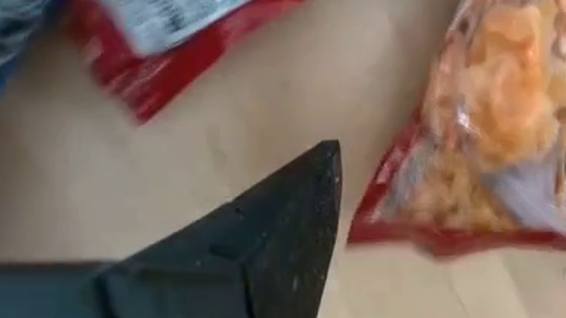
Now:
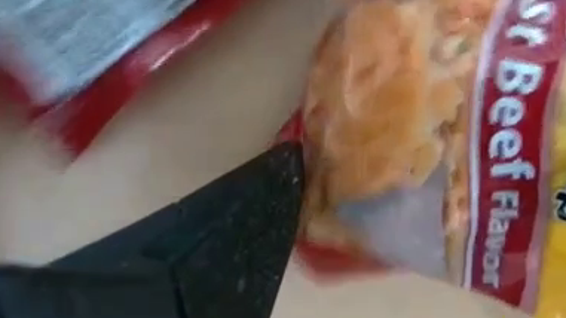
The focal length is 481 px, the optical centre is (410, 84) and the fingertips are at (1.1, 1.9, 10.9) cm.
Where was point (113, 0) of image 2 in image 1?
out of view
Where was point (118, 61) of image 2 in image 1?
[212, 24]
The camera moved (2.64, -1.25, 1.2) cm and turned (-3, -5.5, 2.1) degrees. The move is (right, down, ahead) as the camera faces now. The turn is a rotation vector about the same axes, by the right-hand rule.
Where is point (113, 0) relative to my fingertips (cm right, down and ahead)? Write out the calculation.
Same point in image 1: out of view, so can't triangulate
Depth by eye ≈ 9.1 cm
Right of the camera = (x - centre x) * depth / focal length = (113 - 410) * 9.1 / 481 = -5.6 cm
Down from the camera = (y - centre y) * depth / focal length = (0 - 84) * 9.1 / 481 = -1.6 cm
Offset = (right, down, depth) - fingertips = (-5.6, -1.6, 9.1) - (1.1, 1.9, 10.9) = (-6.7, -3.5, -1.8) cm
Between the fingers? no
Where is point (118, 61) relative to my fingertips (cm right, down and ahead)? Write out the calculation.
Same point in image 1: (212, 24)
Lens distortion: small
Without the rotation = (212, 24) rotated by (3, 5.5, -2.1) degrees = (260, 7)
Parallax in x = 260 - 118 = 142 px
Pixels from centre = 260 - 410 = -150 px
Depth = (focal length * move right - pixels from centre * move ahead) / parallax = (481 * 2.64 - (-150) * 1.2) / 142 = (1269.84 - (-180)) / 142 = 1449.84 / 142 = 10.2 cm
Right of the camera = (x - centre x) * depth / focal length = (118 - 410) * 10.2 / 481 = -6.2 cm
Down from the camera = (y - centre y) * depth / focal length = (61 - 84) * 10.2 / 481 = -0.5 cm
Offset = (right, down, depth) - fingertips = (-6.2, -0.5, 10.2) - (1.1, 1.9, 10.9) = (-7.3, -2.4, -0.7) cm
Between the fingers? no
